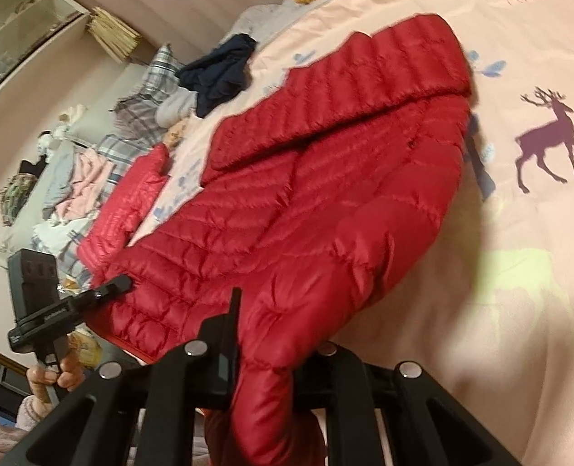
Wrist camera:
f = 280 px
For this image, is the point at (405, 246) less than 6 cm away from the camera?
no
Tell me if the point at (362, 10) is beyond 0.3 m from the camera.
yes
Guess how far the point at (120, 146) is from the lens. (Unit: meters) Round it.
1.03 m
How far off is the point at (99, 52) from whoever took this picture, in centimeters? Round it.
133 cm
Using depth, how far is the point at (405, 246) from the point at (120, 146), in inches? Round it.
50 in
